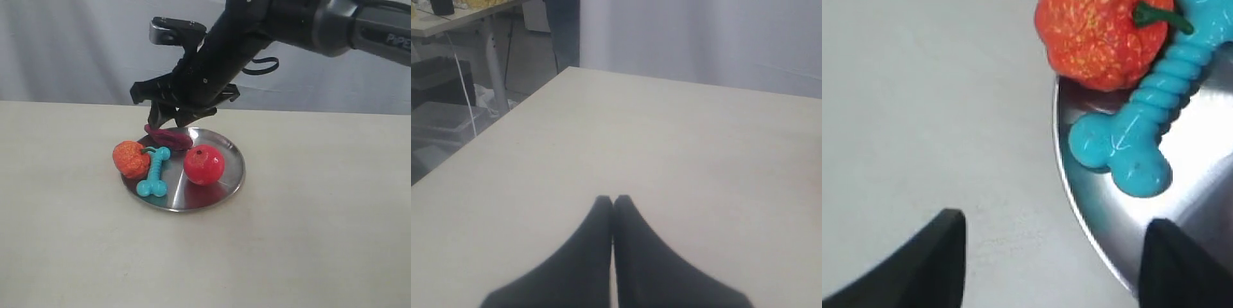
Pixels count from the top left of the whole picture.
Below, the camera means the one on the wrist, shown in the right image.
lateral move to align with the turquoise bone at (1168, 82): 2.5 inches to the right.
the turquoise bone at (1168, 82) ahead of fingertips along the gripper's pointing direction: 6.3 inches.
